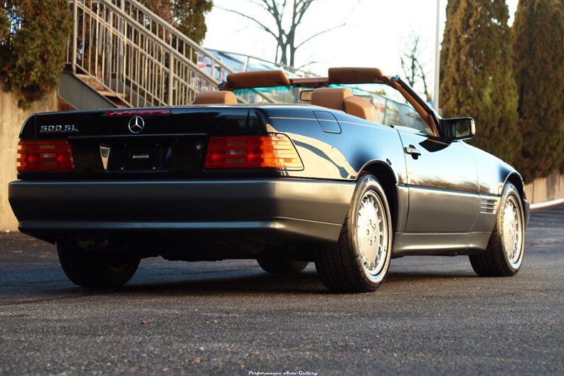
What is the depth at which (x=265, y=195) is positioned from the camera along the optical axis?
219 inches

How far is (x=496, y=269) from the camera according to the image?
823 centimetres

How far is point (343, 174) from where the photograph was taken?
19.7 ft

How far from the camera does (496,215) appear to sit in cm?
817

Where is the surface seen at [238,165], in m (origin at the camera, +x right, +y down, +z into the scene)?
(-0.23, -0.12, 5.63)

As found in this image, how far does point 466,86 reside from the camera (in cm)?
2809

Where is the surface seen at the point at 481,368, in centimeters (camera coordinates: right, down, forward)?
(70, 64, 369)

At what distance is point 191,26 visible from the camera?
17.3 m

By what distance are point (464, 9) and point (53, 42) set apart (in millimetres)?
16920

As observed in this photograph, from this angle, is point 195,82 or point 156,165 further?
point 195,82

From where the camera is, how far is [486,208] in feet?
26.1

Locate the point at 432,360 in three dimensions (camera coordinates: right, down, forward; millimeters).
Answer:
(553, 637, 3841)

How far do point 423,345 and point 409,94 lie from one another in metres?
3.68

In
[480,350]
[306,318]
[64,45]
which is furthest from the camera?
[64,45]

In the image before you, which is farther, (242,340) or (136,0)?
(136,0)

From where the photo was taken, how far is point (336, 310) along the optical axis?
17.6 feet

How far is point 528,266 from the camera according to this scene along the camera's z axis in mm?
9834

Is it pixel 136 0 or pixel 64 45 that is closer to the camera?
pixel 64 45

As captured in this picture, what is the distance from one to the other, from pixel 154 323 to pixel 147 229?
1.13m

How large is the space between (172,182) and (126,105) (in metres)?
8.49

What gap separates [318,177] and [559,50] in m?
25.6

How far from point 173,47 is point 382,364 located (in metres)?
14.0

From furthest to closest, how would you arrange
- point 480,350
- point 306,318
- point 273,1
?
point 273,1 > point 306,318 > point 480,350
